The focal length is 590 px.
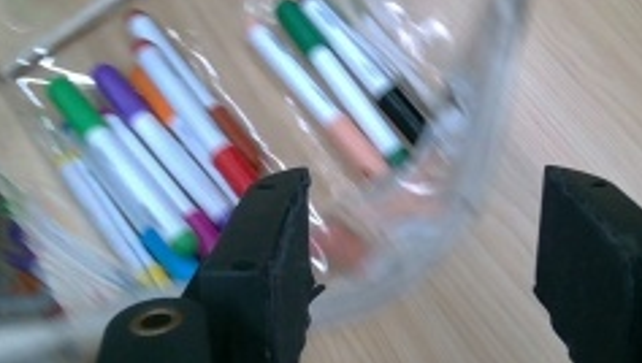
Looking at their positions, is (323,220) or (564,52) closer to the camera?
(323,220)

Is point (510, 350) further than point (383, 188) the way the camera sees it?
No

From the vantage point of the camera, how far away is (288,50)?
37.2cm

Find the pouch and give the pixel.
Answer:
(488, 20)

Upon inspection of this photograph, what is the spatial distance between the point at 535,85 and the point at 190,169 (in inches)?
8.57

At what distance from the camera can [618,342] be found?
0.234 ft

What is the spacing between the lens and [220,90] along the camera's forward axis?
0.374 meters

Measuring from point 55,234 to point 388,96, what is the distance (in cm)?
20.7

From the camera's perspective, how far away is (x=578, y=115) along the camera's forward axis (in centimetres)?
35.6

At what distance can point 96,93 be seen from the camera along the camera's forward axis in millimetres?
377

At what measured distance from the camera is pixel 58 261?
345 millimetres

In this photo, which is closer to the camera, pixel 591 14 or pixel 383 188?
pixel 383 188

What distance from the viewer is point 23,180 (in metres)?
0.362

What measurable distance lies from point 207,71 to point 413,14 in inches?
5.47

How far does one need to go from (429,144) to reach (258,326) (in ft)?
0.963

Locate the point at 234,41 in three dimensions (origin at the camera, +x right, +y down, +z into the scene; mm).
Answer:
(-55, -90, 385)

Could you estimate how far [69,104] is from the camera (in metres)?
0.353

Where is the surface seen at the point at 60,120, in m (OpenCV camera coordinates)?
(-0.156, -0.037, 0.371)
